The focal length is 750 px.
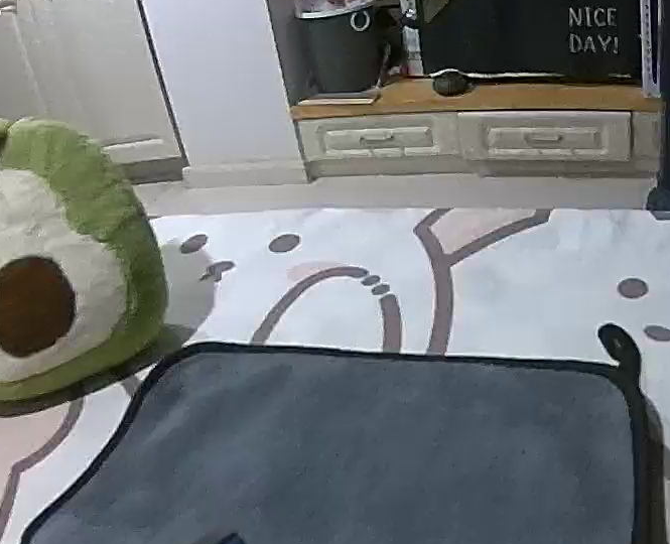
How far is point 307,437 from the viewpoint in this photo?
0.393 m

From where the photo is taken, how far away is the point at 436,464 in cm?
35.7

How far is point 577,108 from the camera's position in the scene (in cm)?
195.4

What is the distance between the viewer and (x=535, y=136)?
2.055m

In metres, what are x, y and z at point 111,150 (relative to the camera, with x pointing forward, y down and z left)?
(2.636, -0.450, 0.824)

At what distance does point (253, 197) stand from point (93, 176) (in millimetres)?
1913

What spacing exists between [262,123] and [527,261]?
6.356ft

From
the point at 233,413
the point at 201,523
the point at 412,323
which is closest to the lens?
the point at 201,523

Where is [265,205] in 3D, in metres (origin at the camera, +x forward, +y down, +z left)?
(2.346, -0.210, 0.220)

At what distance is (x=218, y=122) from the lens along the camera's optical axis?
94.46 inches

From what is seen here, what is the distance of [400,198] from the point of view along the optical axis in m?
2.179

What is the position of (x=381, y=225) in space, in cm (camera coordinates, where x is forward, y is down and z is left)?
(57.4, -3.6, -3.5)

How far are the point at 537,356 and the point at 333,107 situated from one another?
190.3 centimetres

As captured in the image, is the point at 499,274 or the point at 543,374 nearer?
the point at 543,374

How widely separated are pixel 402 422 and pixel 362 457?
30mm

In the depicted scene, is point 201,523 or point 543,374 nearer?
point 201,523

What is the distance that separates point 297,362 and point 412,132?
1820 mm

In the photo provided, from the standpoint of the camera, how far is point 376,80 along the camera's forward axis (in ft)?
7.367

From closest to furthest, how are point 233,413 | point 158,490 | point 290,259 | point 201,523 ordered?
1. point 201,523
2. point 158,490
3. point 233,413
4. point 290,259

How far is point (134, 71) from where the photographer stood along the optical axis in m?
2.411

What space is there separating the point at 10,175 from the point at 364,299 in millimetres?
257

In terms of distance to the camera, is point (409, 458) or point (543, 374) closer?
point (409, 458)

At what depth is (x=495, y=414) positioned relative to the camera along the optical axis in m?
0.377
